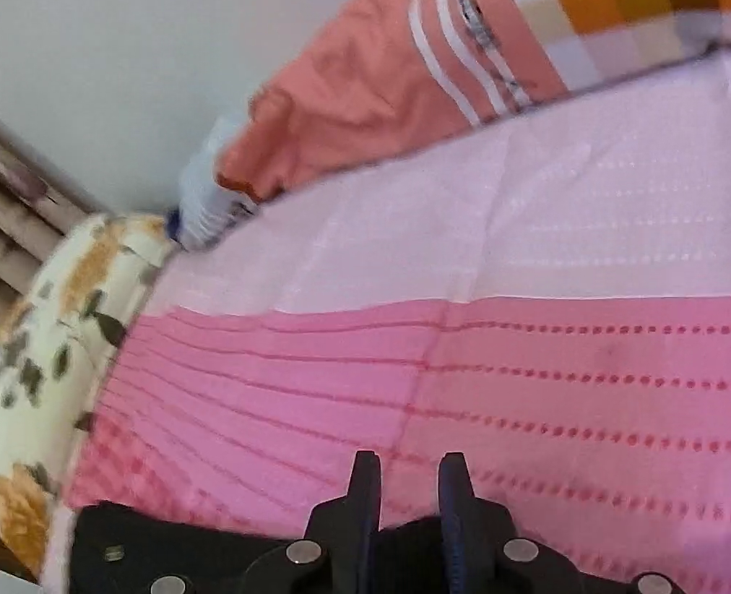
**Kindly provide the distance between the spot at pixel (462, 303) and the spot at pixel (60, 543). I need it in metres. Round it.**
Around 0.60 m, point to point.

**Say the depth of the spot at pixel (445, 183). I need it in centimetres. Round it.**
It's roughly 28 cm from the lens.

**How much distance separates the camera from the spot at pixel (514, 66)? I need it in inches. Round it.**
It's about 10 in away.

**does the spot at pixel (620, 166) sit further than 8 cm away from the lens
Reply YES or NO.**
YES

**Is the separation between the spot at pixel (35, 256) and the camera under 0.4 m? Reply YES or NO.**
NO

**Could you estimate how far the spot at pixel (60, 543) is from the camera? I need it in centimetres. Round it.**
42 cm from the camera.

